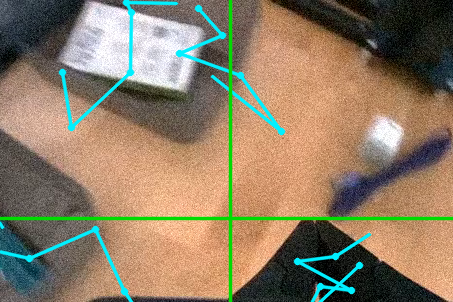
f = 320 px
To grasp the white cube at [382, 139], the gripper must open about 1.5 inches.
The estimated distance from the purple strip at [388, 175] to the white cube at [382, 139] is 1.5 inches.
